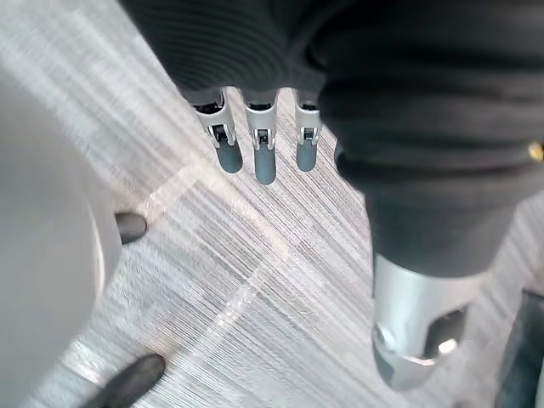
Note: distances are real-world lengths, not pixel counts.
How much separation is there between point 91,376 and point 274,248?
40.1cm

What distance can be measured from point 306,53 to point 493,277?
1175 millimetres

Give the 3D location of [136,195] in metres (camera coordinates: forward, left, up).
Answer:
(0.490, 0.274, 0.031)

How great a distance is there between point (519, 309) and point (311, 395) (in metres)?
0.94

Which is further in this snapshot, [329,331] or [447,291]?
[329,331]

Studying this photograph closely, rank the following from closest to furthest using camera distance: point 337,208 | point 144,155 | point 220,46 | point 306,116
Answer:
1. point 220,46
2. point 306,116
3. point 144,155
4. point 337,208

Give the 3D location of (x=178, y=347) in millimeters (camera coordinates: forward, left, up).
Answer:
(503, 200, -266)

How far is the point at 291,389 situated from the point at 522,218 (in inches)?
44.12

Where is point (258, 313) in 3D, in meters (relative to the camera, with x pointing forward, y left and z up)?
(0.563, 0.046, -0.223)

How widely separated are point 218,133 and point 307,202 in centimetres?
49.3

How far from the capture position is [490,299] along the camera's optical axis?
0.90 m

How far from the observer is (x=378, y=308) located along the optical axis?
0.08 metres

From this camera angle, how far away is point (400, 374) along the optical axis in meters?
0.09

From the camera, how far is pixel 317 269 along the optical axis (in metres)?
0.62

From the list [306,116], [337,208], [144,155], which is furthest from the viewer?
[337,208]

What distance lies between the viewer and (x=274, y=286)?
580 mm

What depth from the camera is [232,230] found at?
0.55 meters

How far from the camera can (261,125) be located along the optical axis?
0.14 metres

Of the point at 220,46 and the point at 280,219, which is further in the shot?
the point at 280,219

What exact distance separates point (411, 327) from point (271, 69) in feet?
0.26

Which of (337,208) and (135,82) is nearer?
(135,82)

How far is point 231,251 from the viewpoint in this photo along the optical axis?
54.7 centimetres

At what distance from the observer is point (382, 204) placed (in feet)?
0.20
